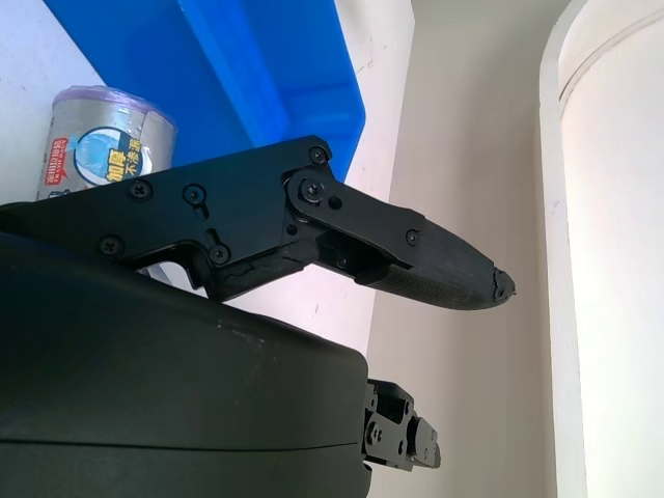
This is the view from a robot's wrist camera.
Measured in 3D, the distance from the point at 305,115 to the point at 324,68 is 4.6 cm.
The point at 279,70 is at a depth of 32.9 cm.
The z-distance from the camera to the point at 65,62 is 18.2 cm.
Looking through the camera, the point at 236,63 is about 29.8 cm away.
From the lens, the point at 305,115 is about 35.4 cm away.
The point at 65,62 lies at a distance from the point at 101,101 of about 4.5 cm.
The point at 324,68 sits 32.1 cm from the camera.
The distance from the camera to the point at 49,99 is 17.6 cm.
